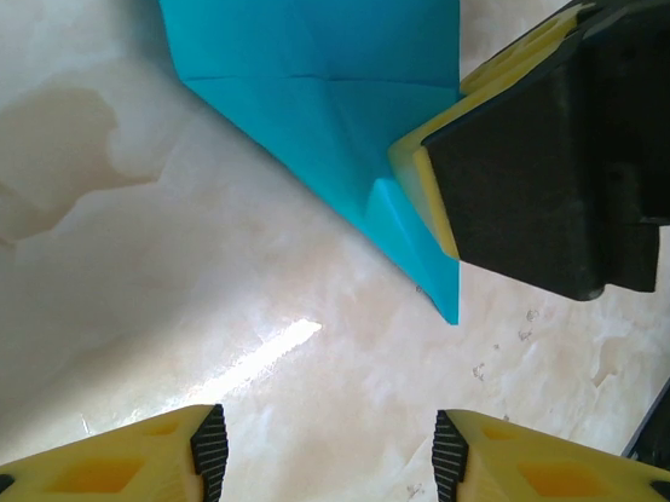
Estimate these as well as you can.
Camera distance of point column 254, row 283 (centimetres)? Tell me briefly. Depth: 14 centimetres.
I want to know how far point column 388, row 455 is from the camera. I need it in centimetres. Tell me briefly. I'd say 17 centimetres.
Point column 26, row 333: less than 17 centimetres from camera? yes
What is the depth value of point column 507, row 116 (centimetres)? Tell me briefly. That's 10 centimetres.
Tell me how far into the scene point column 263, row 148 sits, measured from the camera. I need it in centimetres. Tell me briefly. Maybe 14 centimetres.
